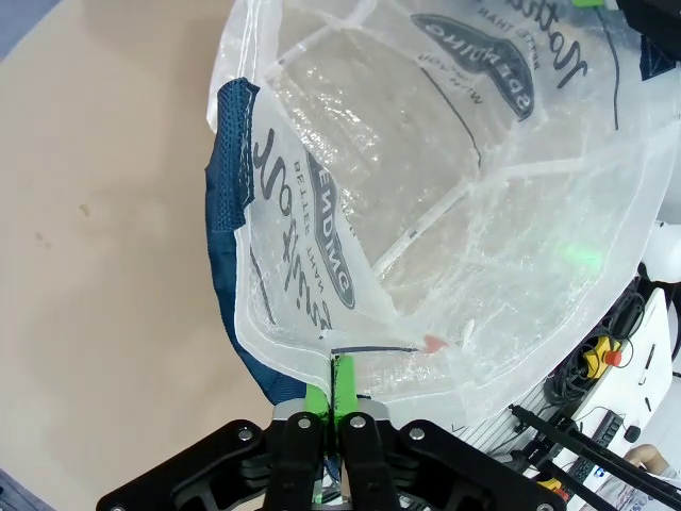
- sensor-to-surface at (163, 410) distance: 36.9 cm
- the surface at (98, 386)-the surface at (75, 195) closer to camera: the surface at (75, 195)
- lens-to-surface at (59, 441) distance: 32.8 cm
- the surface at (433, 80) distance from lens: 38.5 cm
- the surface at (182, 383) z distance from camera: 37.0 cm
- camera range to the surface at (170, 473): 8.1 cm
